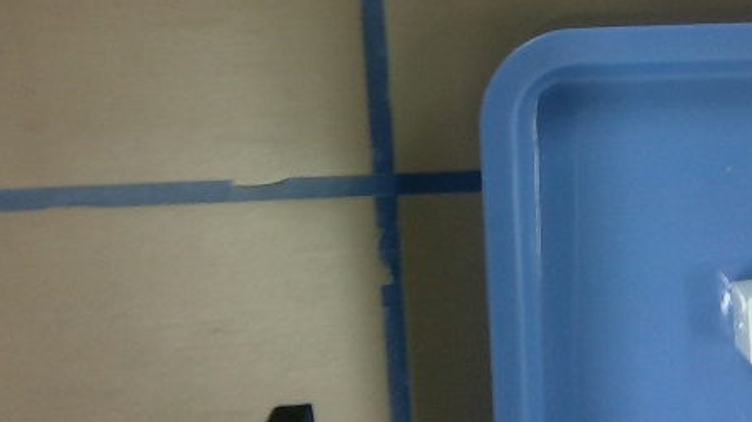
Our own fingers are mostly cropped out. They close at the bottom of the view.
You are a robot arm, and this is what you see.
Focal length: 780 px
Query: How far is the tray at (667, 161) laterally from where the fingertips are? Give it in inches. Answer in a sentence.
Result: The left/right gap between the gripper fingers and the tray at (667, 161) measures 2.6 in to the right.
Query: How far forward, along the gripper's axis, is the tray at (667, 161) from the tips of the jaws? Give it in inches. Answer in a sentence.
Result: For the fingertips to be even with the tray at (667, 161), the arm must advance 7.3 in.
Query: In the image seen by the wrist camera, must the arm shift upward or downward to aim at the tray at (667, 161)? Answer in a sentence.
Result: To face the tray at (667, 161) head-on, the arm should shift in its camera frame up.
